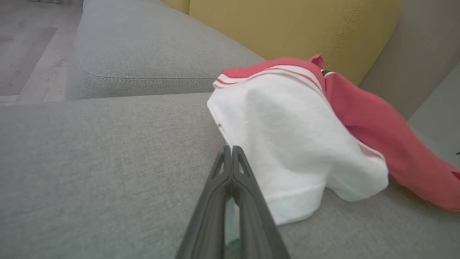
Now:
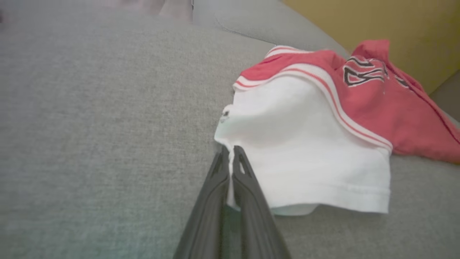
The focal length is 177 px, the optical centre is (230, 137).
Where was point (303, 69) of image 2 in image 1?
moved
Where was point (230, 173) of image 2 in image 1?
moved
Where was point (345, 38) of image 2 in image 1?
[263, 46]
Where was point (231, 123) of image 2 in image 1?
moved
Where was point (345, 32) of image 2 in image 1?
[261, 39]
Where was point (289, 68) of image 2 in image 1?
moved
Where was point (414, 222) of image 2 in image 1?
out of view
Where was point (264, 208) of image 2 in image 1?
on the gripper
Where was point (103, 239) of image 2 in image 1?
out of view
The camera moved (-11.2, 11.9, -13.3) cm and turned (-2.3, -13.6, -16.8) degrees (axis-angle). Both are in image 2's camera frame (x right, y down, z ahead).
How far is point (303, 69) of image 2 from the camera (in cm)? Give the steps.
In image 1: it moved, so can't triangulate
Estimated depth: about 12.7 cm
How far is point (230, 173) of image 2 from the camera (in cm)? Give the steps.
In image 1: it moved, so can't triangulate
Estimated depth: about 8.6 cm
